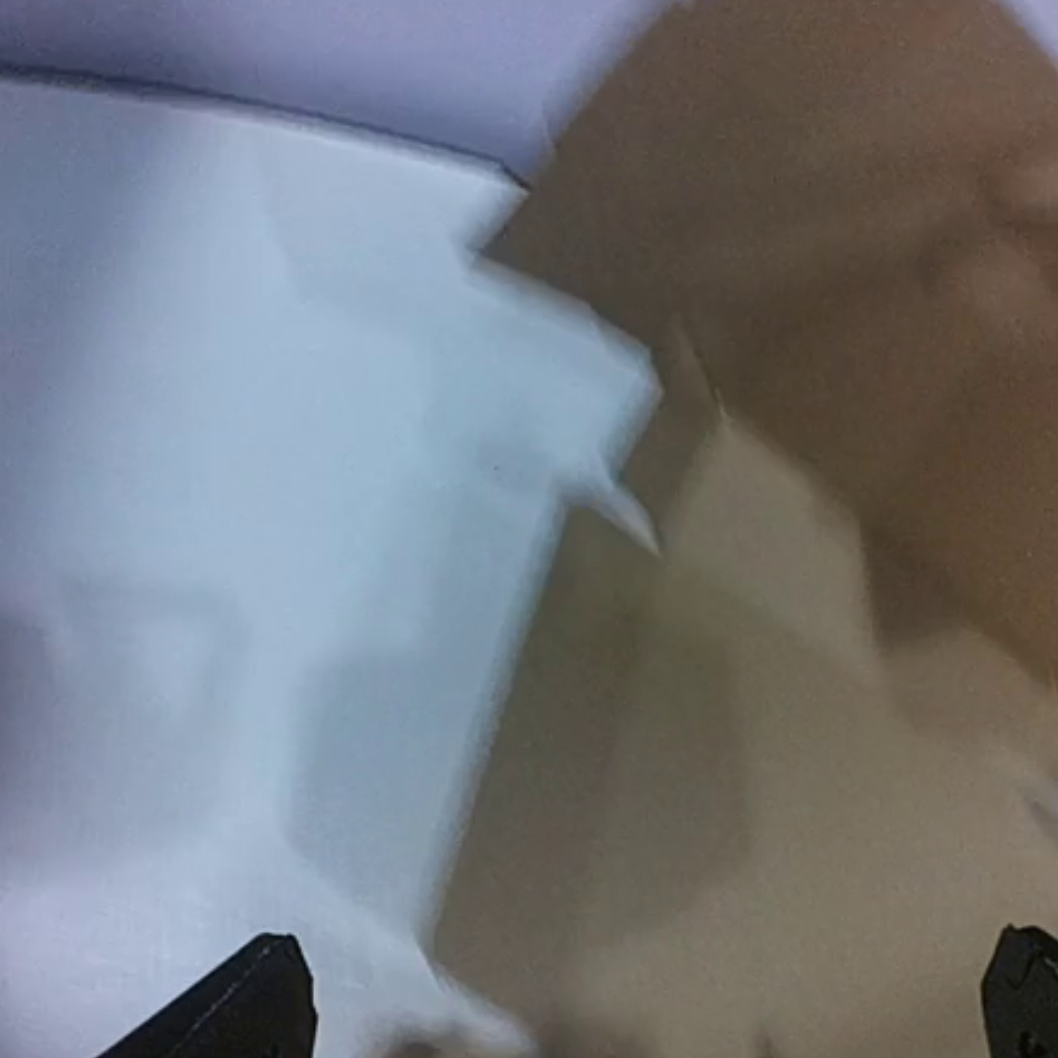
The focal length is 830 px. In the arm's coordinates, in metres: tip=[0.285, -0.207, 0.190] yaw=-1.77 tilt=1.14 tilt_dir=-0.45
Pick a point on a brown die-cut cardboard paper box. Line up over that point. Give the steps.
Brown die-cut cardboard paper box: pixel (953, 328)
Going straight down, the gripper lands at: (365, 1037)
Gap right in the picture ≈ 0.139 m
Gap up in the picture ≈ 0.223 m
Picture right, in the arm's axes = (cos(yaw), sin(yaw)) = (cos(-1.77), sin(-1.77)) = (-0.198, -0.980)
Picture up, in the arm's axes = (-sin(yaw), cos(yaw)) = (0.980, -0.198)
Move = gap right * picture right + gap up * picture up = 0.139 * (-0.198, -0.980) + 0.223 * (0.980, -0.198) = (0.191, -0.180) m
Target = tip + move = (0.285, -0.207) + (0.191, -0.180) = (0.476, -0.387) m
Distance to move = sqrt(0.191^2 + (-0.180)^2) = 0.262 m
Lined up already (within 0.02 m)? 0.262 >= 0.02, so no
